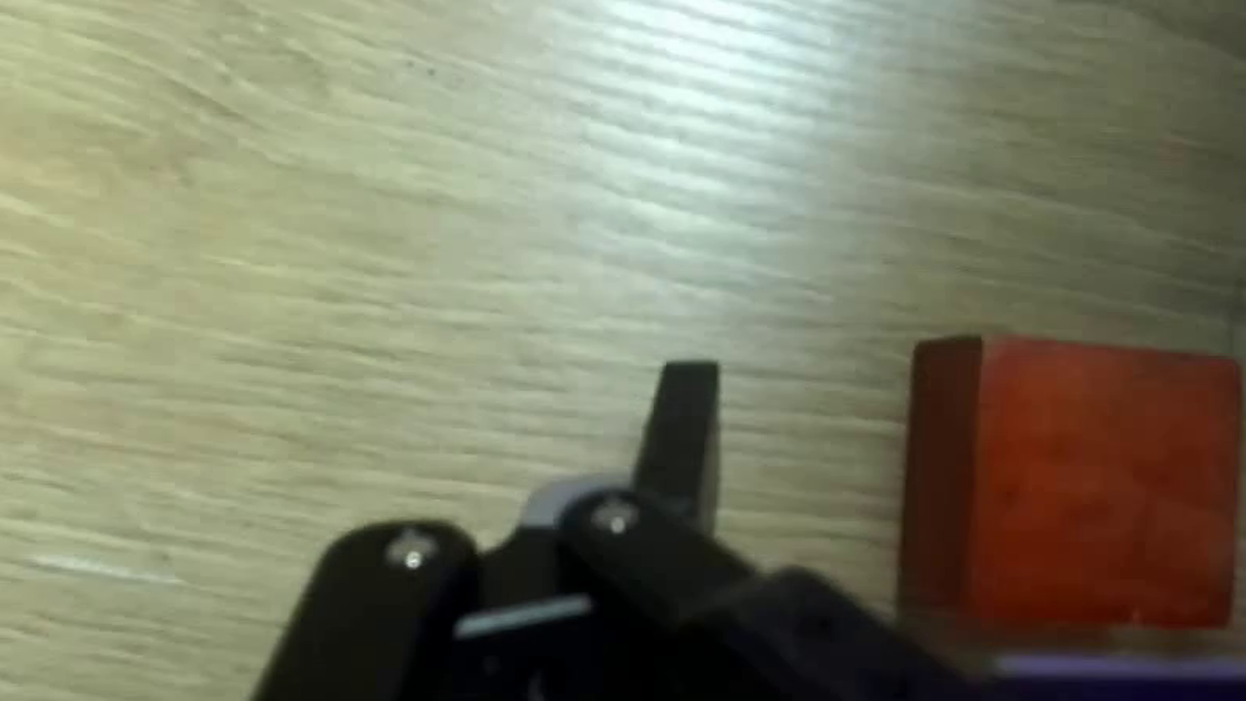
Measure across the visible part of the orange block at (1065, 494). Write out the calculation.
Physical size ≈ 5.2 cm
Edge pixels: (905, 486), (1238, 504)
Size in the image = sqrt((1238 - 905)^2 + (504 - 486)^2) = 333 px
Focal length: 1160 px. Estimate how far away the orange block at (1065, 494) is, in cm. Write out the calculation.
Distance = focal length * physical size / size in the image = 1160 * 5.2 / 333 = 18.1 cm
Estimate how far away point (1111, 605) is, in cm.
16.9
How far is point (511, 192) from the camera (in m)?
0.199
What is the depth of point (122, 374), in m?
0.189
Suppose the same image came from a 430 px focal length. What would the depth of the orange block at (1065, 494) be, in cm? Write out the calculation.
Distance = focal length * physical size / size in the image = 430 * 5.2 / 333 = 6.7 cm
